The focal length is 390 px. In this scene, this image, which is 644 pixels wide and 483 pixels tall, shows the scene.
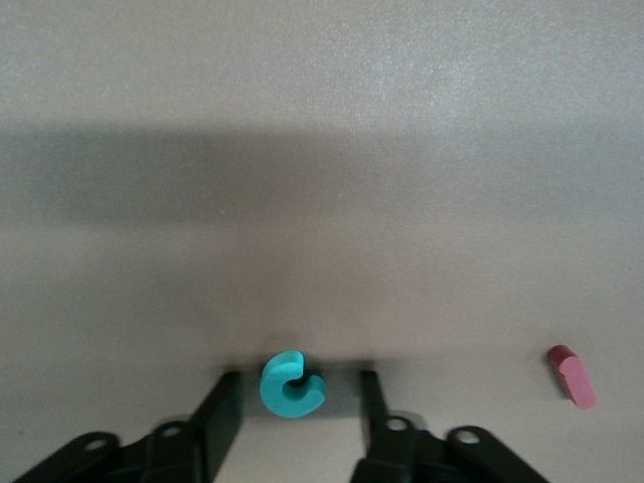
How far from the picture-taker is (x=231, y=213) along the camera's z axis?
13.4cm

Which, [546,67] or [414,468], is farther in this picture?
[546,67]

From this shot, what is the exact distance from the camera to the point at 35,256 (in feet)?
0.442

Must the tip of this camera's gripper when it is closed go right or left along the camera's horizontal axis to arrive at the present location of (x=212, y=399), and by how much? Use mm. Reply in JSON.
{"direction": "left", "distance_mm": 29}

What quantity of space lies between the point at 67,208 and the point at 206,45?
0.234ft

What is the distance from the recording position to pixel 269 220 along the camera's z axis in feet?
0.446

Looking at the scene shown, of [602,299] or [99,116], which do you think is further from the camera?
[602,299]

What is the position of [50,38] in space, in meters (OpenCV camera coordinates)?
(-0.082, -0.062, 0.115)

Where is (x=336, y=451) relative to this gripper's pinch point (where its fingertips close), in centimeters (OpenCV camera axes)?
(1.5, 2.7, 0.4)

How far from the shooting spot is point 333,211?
5.37 inches

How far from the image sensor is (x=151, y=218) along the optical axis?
0.133 meters

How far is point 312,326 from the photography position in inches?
5.88

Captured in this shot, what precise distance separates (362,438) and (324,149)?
0.117m

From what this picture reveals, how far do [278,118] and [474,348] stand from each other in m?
0.116

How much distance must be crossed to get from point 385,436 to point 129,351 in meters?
0.101

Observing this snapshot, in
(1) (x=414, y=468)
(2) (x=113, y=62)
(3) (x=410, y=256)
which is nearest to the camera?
(1) (x=414, y=468)

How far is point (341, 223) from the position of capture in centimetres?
13.8

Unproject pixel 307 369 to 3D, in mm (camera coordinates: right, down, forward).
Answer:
(-7, 49, 155)

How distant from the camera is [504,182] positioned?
0.450 feet

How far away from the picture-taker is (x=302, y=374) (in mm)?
147

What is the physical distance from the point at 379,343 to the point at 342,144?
0.255ft

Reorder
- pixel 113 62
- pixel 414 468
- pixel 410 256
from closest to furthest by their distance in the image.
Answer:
pixel 414 468
pixel 113 62
pixel 410 256

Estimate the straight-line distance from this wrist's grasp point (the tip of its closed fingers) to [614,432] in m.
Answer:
0.144

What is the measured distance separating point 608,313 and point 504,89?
10.1 centimetres

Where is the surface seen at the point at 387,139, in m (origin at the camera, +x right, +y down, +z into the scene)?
(0.021, -0.036, 0.130)

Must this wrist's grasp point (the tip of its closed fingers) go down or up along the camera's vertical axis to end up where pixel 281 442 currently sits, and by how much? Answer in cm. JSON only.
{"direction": "down", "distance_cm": 2.1}
